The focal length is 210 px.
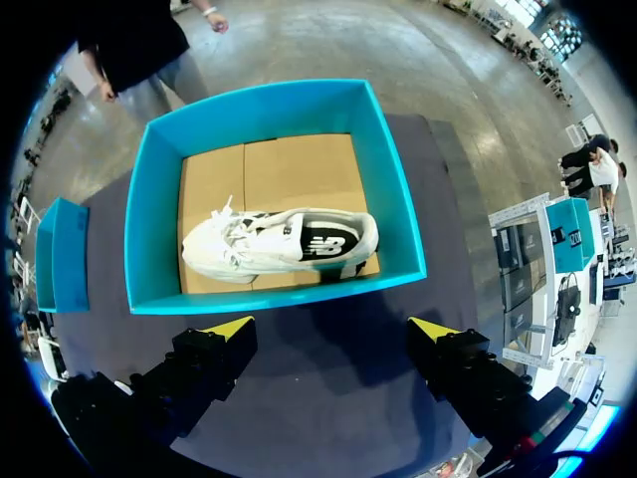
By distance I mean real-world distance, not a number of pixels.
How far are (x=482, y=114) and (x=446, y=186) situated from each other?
7.483 ft

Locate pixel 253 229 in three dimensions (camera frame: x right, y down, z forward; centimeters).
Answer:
(-9.5, -1.8, 23.9)

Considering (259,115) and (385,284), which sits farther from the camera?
(259,115)

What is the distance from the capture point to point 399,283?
20.7cm

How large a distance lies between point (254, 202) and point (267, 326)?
0.209 meters

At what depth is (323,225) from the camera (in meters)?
0.274

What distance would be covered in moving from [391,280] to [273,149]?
312mm

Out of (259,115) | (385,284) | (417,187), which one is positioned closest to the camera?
(385,284)

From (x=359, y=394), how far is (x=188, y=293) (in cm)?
35.9

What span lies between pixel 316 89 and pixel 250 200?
215 millimetres

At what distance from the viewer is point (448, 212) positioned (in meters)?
0.384

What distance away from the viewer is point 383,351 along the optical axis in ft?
1.079

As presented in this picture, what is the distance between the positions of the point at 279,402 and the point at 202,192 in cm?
41.2

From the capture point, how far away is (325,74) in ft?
4.477

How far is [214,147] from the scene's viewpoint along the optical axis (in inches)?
13.09

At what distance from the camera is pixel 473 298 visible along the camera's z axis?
36.4 centimetres

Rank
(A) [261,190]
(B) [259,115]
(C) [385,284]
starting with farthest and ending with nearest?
(A) [261,190], (B) [259,115], (C) [385,284]

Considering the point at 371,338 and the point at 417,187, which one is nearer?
the point at 371,338

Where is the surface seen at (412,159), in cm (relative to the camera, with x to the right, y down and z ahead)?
(16.7, -17.8, 39.1)

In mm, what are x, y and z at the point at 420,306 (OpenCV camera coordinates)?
(161, 112, 348)

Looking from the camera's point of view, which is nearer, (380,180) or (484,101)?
(380,180)

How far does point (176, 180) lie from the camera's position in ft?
1.016

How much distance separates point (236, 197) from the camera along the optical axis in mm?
335
